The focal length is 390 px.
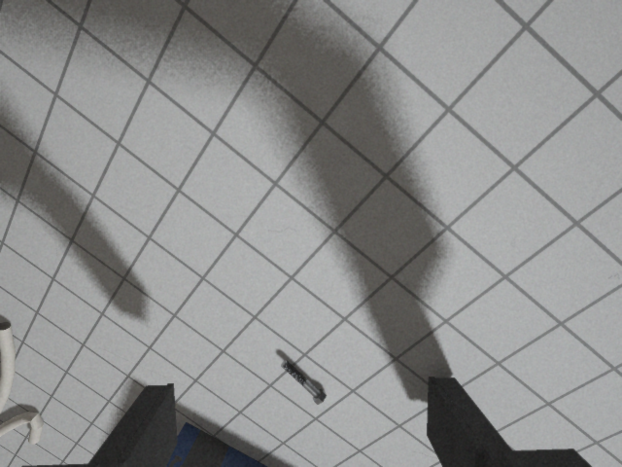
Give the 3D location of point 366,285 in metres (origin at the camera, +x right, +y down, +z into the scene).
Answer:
(0.017, 0.016, 0.118)

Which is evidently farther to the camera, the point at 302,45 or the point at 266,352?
the point at 266,352

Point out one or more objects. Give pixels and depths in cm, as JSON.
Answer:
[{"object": "bolt", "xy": [304, 382], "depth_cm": 13.5}]

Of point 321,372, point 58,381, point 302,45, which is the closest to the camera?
point 302,45

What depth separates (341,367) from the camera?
0.134 metres

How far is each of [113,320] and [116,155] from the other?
0.218ft

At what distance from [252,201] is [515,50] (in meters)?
0.075

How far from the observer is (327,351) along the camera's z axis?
132 mm

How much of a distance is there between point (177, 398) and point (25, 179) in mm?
99

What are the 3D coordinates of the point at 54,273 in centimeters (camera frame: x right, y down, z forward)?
(-9.5, 1.5, 14.3)

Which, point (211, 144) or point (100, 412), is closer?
point (211, 144)

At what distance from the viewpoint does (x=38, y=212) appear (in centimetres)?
13.3

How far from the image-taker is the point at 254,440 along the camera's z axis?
16.0 centimetres

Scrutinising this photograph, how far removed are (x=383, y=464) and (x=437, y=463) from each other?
0.020 m

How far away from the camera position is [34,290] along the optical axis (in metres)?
0.149

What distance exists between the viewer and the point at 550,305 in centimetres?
10.8

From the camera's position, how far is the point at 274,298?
0.417 ft

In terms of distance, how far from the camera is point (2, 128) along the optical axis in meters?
0.121
